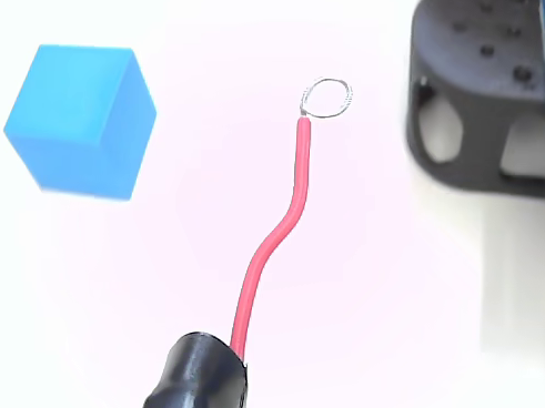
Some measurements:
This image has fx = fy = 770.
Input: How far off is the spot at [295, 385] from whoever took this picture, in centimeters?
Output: ~29.6 cm
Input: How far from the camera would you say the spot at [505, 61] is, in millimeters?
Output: ~276 mm
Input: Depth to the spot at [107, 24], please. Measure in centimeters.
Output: ~39.7 cm
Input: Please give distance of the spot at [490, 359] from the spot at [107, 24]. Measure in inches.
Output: ~10.3 in
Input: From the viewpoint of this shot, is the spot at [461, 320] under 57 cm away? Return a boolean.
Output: true
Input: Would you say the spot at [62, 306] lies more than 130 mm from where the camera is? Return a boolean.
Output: true
